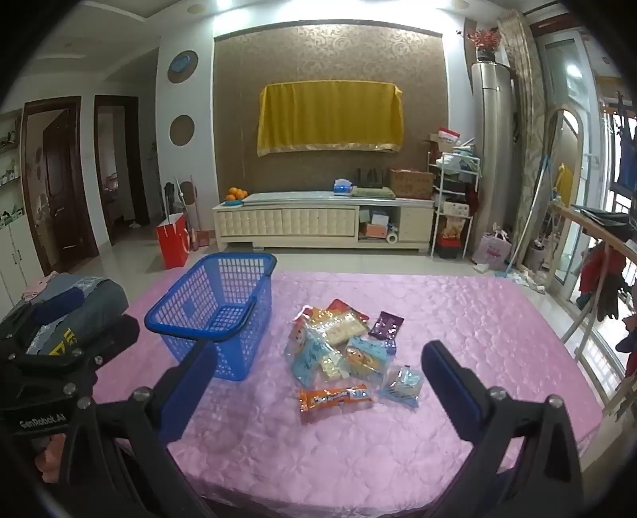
**Question:** Which is more close to camera, pixel <287, 403> or pixel <327, 86>?
**Answer:** pixel <287, 403>

**Question:** Which is more close to camera, pixel <227, 362> or pixel <293, 180>?
**Answer:** pixel <227, 362>

**Question:** From this vantage point, how far off is pixel <411, 103>? Round it.
**Answer:** approx. 1.5 m

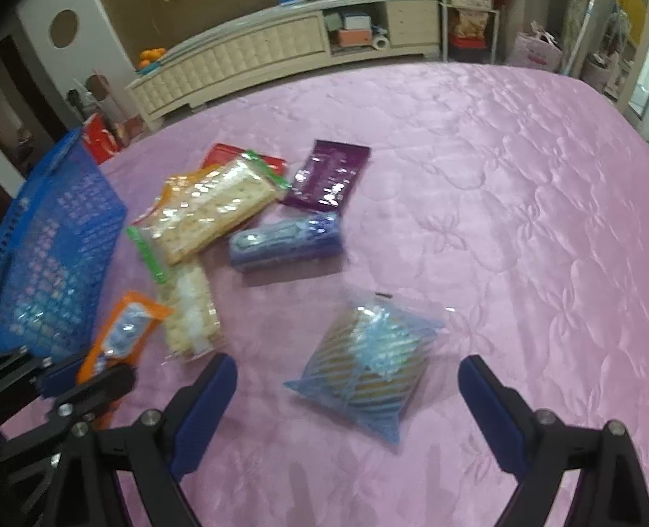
**Question:** Which is more close to camera, pixel <461, 66> or pixel <163, 192>?
**Answer:** pixel <163, 192>

**Question:** Which is more close to camera, pixel <283, 165> or pixel <279, 477>?
**Answer:** pixel <279, 477>

**Question:** From this vantage point, how far off is pixel <441, 444>? Round it.
**Answer:** approx. 0.1 m

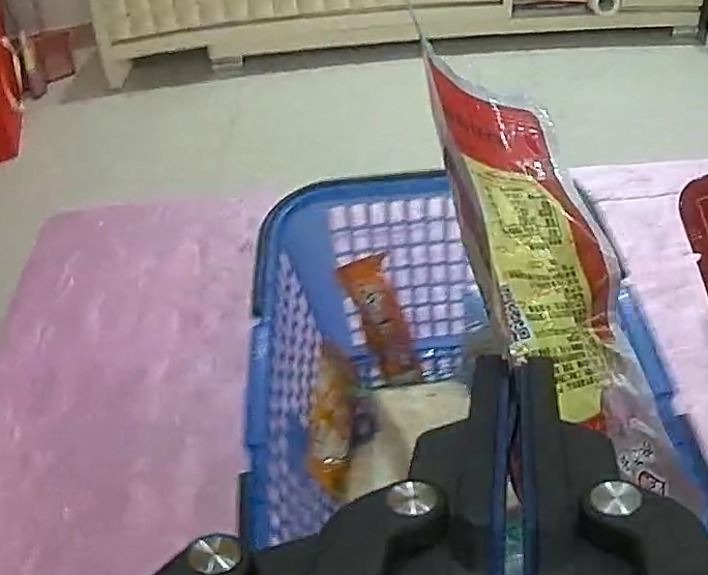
**Question:** Which is more close to camera, pixel <505, 18> or pixel <266, 413>?
**Answer:** pixel <266, 413>

**Question:** Which is more close to camera, pixel <461, 156> or pixel <182, 385>?
**Answer:** pixel <461, 156>

**Question:** From this vantage point, how far off is pixel <165, 187>? Round it.
**Answer:** approx. 1.3 m

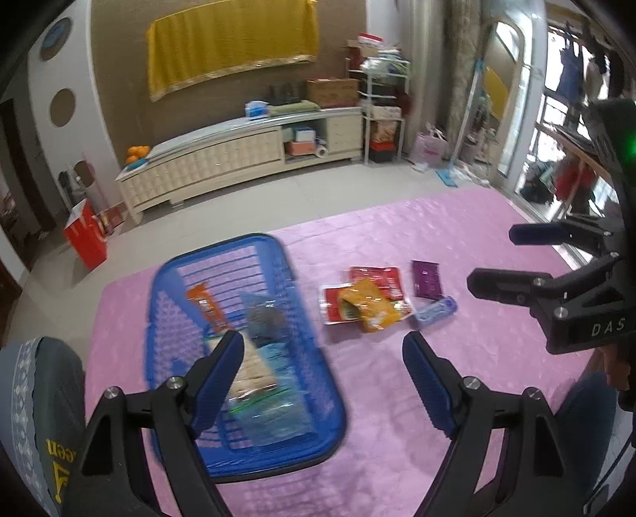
**Question:** Which is more close to camera, pixel <344, 100> or pixel <439, 290>?
**Answer:** pixel <439, 290>

**Question:** Which is more close to camera, pixel <374, 420> or pixel <264, 140>?
**Answer:** pixel <374, 420>

**Question:** From this vantage point, how far off is pixel <134, 152>? Round it.
**Answer:** approx. 1.1 m

